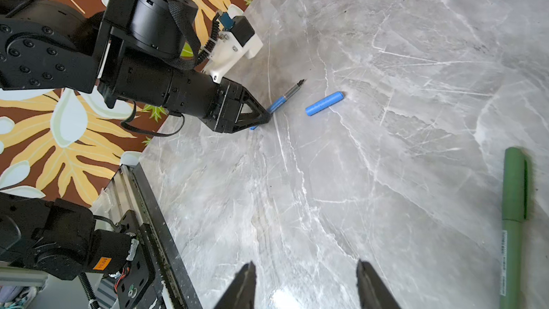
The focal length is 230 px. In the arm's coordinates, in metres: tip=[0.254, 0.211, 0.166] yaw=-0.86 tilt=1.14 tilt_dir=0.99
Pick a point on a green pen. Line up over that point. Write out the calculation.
Green pen: at (515, 175)
Going straight down, the gripper lands at: (391, 294)
Error right in the picture: about 0.117 m
Error up in the picture: about 0.073 m
Picture right, in the arm's axes = (cos(yaw), sin(yaw)) = (cos(-0.86), sin(-0.86)) = (0.652, -0.758)
Picture up, in the arm's axes = (-sin(yaw), cos(yaw)) = (0.758, 0.652)
Move = error right * picture right + error up * picture up = 0.117 * (0.652, -0.758) + 0.073 * (0.758, 0.652) = (0.132, -0.041) m
New position = tip + move = (0.254, 0.211) + (0.132, -0.041) = (0.386, 0.170) m
Length of the move = sqrt(0.132^2 + (-0.041)^2) = 0.138 m
Lined up to begin with (within 0.02 m)? 0.138 >= 0.02, so no
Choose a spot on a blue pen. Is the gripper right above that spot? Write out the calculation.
Blue pen: at (290, 93)
Going straight down, the gripper lands at: (391, 294)
Error right in the picture: about -0.105 m
Error up in the picture: about 0.275 m
Picture right, in the arm's axes = (cos(yaw), sin(yaw)) = (cos(-0.86), sin(-0.86)) = (0.652, -0.758)
Picture up, in the arm's axes = (-sin(yaw), cos(yaw)) = (0.758, 0.652)
Move = error right * picture right + error up * picture up = -0.105 * (0.652, -0.758) + 0.275 * (0.758, 0.652) = (0.140, 0.259) m
New position = tip + move = (0.254, 0.211) + (0.140, 0.259) = (0.394, 0.470) m
Length of the move = sqrt(0.140^2 + 0.259^2) = 0.294 m
Lined up (within 0.02 m)? 0.294 >= 0.02, so no
